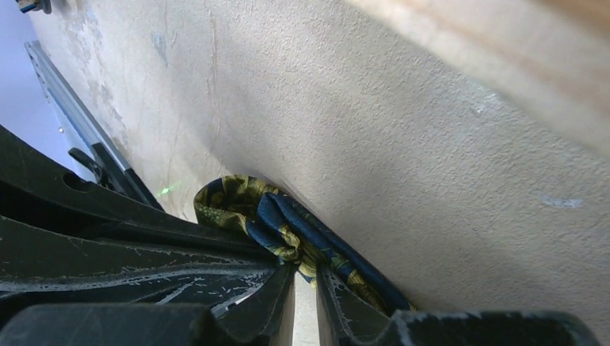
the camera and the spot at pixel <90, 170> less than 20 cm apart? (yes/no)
no
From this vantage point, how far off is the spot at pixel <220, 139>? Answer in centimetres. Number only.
18.2
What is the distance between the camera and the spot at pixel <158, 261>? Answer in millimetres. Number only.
117
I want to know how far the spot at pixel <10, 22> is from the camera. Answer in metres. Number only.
0.449
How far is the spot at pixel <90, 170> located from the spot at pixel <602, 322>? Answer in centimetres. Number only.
46.6
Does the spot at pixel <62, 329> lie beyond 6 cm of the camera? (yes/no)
no
